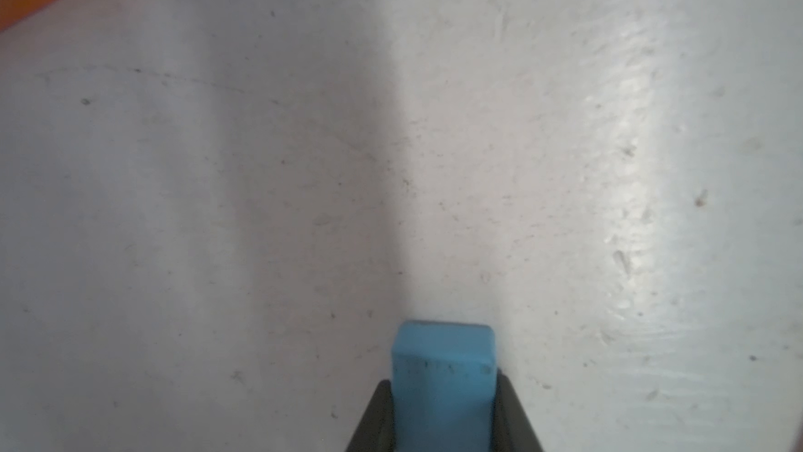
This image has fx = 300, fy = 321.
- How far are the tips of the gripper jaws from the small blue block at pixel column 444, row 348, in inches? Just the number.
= 1.0
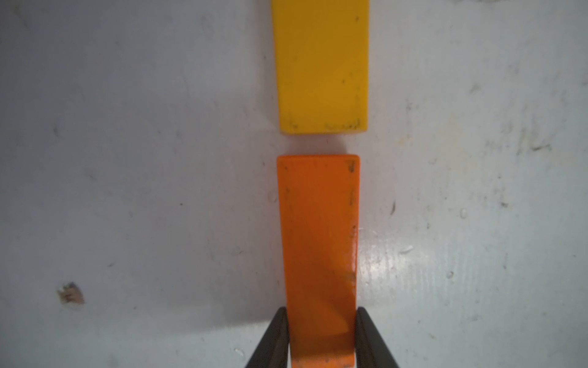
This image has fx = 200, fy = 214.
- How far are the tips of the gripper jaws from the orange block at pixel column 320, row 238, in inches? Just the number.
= 1.7
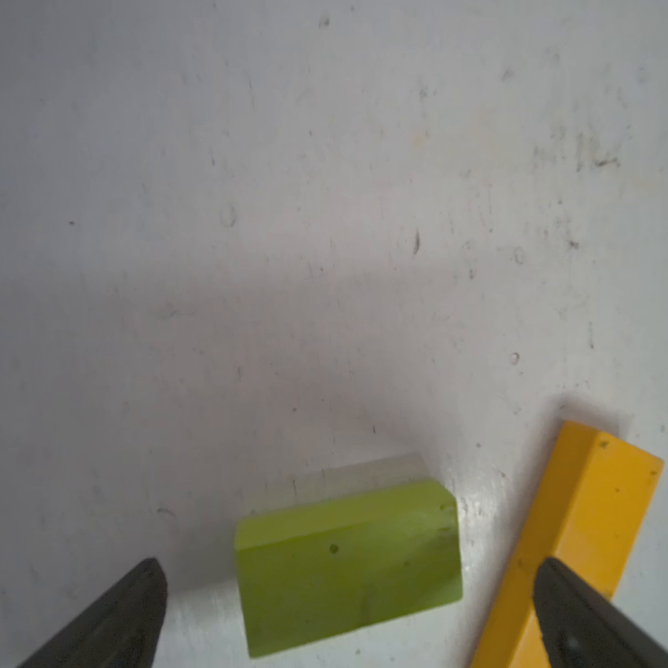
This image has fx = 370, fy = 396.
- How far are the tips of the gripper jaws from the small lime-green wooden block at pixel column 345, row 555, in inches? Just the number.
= 0.2
